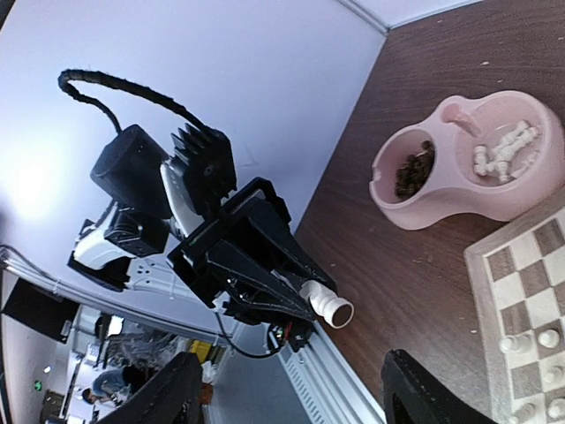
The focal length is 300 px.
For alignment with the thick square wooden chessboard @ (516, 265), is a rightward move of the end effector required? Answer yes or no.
Yes
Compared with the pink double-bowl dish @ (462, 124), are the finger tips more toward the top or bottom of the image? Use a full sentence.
The finger tips are nearer the bottom of the image than the pink double-bowl dish @ (462, 124).
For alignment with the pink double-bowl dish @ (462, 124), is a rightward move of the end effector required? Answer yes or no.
Yes
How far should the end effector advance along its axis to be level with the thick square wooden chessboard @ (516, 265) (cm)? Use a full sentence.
For the fingertips to be even with the thick square wooden chessboard @ (516, 265), the arm must advance 13.2 cm.
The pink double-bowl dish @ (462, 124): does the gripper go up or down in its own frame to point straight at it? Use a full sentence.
To aim directly at the pink double-bowl dish @ (462, 124), the end effector must shift, in its own frame, up.
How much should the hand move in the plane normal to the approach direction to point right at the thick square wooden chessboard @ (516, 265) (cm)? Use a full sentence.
Aligning the claw with the thick square wooden chessboard @ (516, 265) in the tool frame takes 22.8 cm right and 5.9 cm down.
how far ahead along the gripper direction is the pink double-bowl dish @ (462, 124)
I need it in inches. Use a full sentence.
The approach depth from the fingertips to the pink double-bowl dish @ (462, 124) is about 11.6 in.
